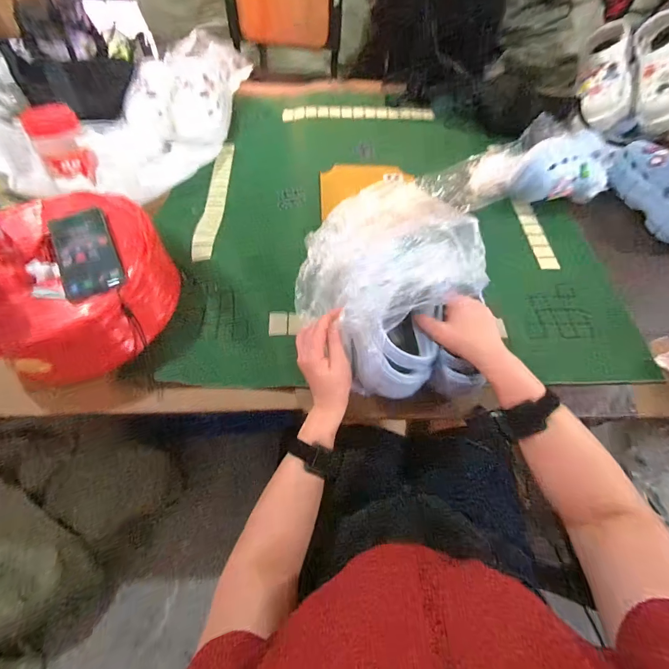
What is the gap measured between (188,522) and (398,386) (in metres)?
0.923

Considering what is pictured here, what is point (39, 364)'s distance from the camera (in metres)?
0.482

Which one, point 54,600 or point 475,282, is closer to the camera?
point 475,282

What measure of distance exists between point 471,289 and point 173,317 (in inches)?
18.92

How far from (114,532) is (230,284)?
82.0 centimetres

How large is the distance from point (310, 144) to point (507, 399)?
2.490 ft

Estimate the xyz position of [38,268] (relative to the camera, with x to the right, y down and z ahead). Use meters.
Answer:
(-0.421, -0.095, 0.501)

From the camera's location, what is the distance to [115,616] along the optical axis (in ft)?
3.173

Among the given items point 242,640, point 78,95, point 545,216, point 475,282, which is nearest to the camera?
point 242,640

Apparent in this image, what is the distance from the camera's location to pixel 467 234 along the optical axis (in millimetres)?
465

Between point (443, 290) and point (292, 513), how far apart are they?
0.336 m

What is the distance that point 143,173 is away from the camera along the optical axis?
738 mm

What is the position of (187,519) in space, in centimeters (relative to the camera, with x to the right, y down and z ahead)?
(-44.2, 55.3, 105.2)

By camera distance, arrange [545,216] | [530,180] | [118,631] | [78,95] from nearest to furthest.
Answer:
1. [530,180]
2. [545,216]
3. [78,95]
4. [118,631]

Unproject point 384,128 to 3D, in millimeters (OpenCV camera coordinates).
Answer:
(132, -544, 926)

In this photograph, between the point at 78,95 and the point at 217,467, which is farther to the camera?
the point at 217,467

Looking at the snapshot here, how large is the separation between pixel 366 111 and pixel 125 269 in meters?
0.798

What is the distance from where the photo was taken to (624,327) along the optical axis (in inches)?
23.90

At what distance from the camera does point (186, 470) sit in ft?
3.553

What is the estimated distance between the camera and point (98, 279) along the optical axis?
1.580ft

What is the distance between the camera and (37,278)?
49.2 centimetres

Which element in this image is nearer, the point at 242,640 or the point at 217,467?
the point at 242,640

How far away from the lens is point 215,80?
2.831 feet
